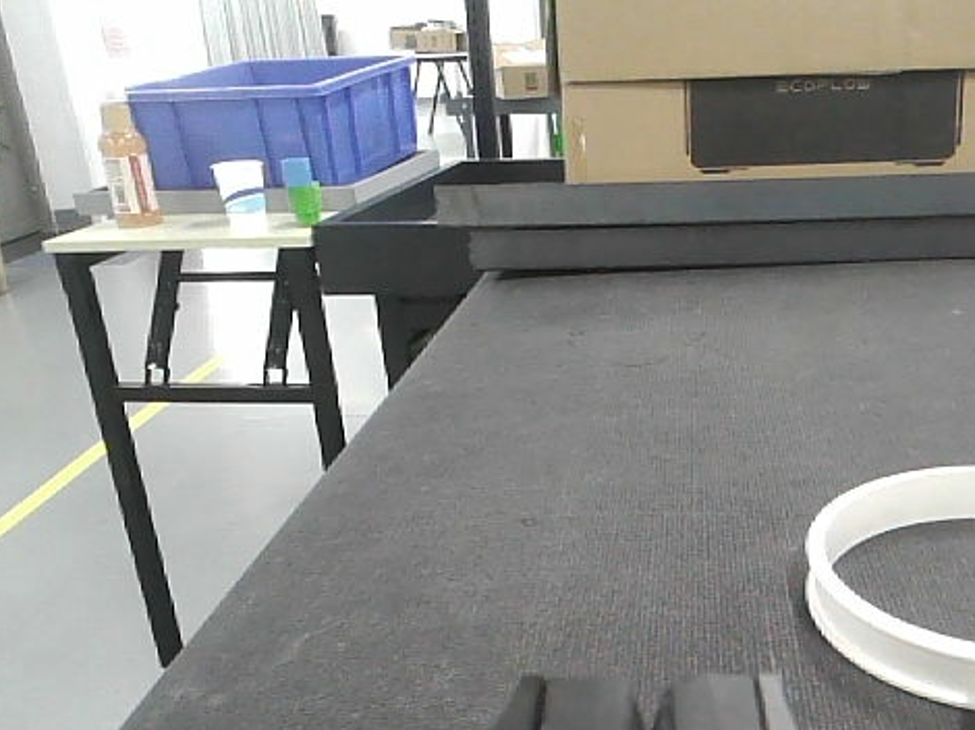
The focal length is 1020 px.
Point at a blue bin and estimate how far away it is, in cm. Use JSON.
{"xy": [270, 115], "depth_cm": 163.4}
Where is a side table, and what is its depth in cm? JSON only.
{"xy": [115, 239], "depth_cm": 157.0}
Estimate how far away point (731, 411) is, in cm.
63.1
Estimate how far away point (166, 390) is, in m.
1.665
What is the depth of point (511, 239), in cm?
99.6
